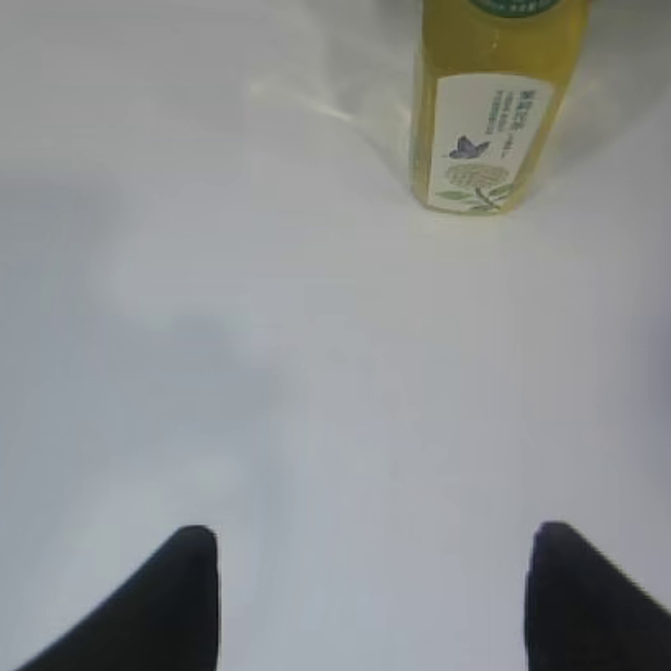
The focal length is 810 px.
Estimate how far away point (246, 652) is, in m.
0.38
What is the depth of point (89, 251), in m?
0.42
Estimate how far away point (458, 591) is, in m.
0.38
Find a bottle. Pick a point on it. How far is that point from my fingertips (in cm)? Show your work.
Where the fingertips would meet: at (371, 581), depth ≈ 12.0 cm
Bottle: at (496, 58), depth ≈ 29.1 cm
Forward = object depth − fingertip depth = 29.1 − 12.0 = 17.1 cm
Right of the fingertips ≈ 4.8 cm
Down from the fingertips ≈ -14.3 cm
Straight-line distance = √(forward² + right² + down²) = √(17.1² + 4.8² + (-14.3)²) = 22.8 cm
